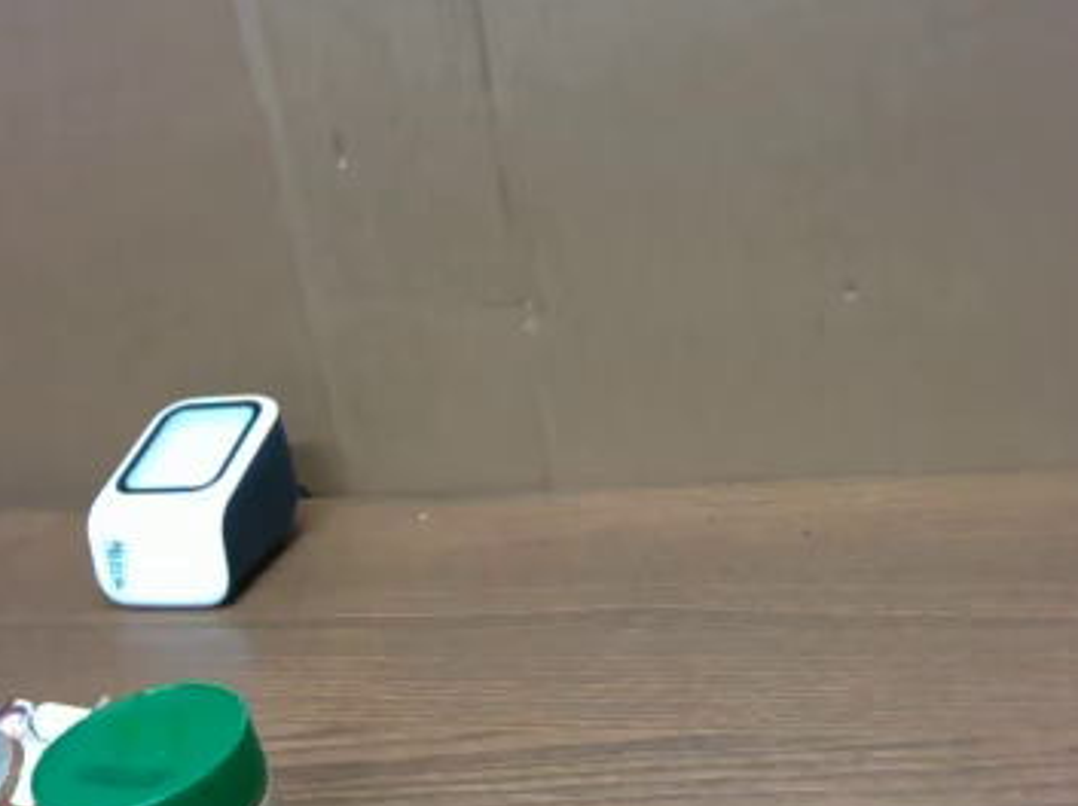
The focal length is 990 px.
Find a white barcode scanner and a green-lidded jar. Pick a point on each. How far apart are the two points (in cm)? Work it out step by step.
White barcode scanner: pixel (190, 523), depth ≈ 55.6 cm
Green-lidded jar: pixel (148, 783), depth ≈ 29.0 cm
Gap across the image ≈ 11.6 cm
Depth gap = 55.6 − 29.0 = 26.6 cm
Distance = √(gap across the image² + depth gap²) = √(11.6² + 26.6²) = 29.0 cm
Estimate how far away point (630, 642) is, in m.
0.483
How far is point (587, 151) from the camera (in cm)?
57.1
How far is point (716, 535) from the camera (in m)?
0.575
